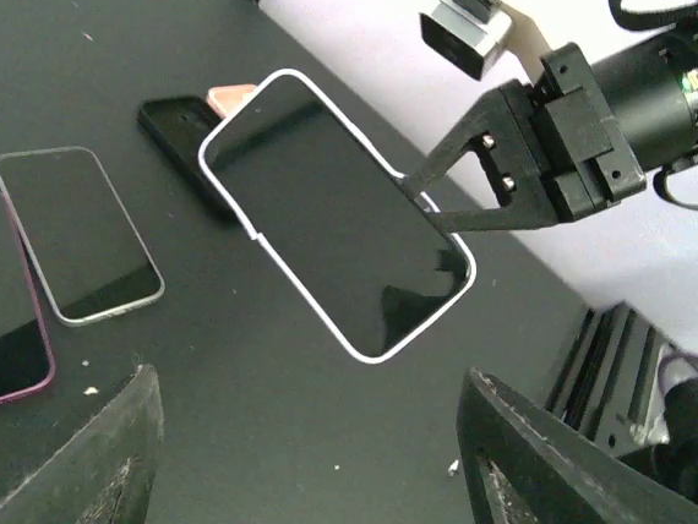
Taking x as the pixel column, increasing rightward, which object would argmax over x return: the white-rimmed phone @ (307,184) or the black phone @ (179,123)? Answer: The white-rimmed phone.
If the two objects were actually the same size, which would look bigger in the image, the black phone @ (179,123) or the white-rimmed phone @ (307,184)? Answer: The white-rimmed phone.
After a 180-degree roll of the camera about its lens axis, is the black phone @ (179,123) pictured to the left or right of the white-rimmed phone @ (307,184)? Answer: Right.
